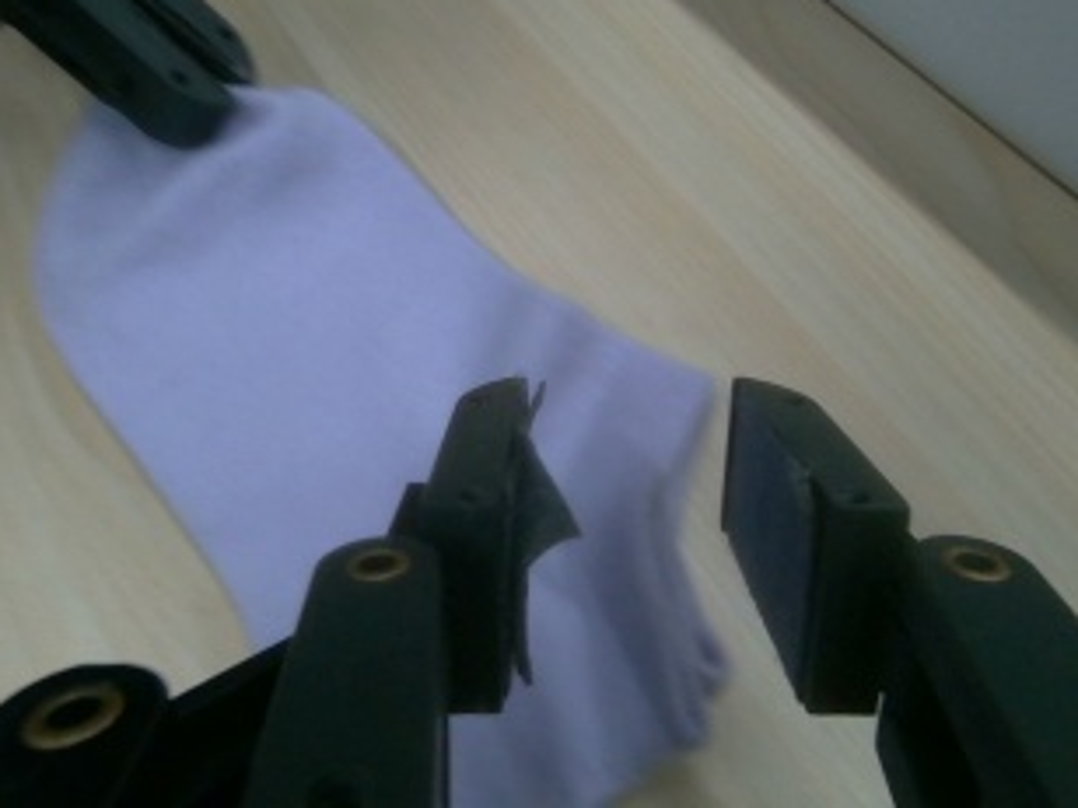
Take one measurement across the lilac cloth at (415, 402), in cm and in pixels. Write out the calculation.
Actual size ≈ 8.8 cm
Edge pixels: (245, 617), (517, 275)
Apparent size = √((517 - 245)² + (617 - 275)²) = 437 px
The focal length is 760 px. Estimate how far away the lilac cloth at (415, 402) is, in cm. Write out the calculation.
Depth = focal length × actual size / apparent size = 760 × 8.8 / 437 = 15.3 cm
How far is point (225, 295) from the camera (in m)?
0.171
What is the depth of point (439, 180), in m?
0.183
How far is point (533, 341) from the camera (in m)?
0.162
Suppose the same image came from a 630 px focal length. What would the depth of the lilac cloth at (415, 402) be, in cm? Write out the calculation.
Depth = focal length × actual size / apparent size = 630 × 8.8 / 437 = 12.7 cm
